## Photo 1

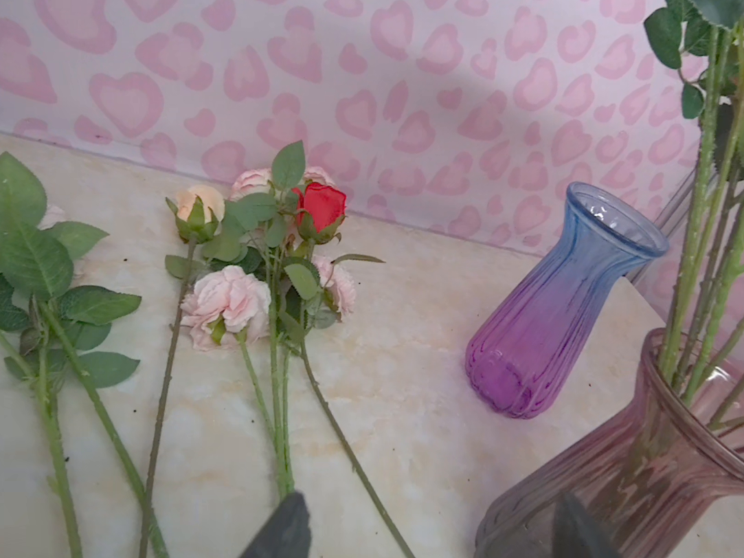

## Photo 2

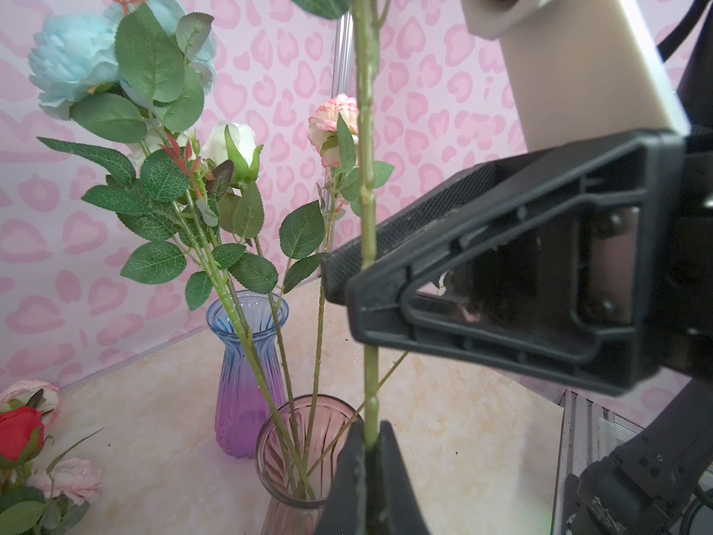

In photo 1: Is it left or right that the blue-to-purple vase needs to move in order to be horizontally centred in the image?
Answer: left
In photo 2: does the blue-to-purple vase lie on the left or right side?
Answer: left
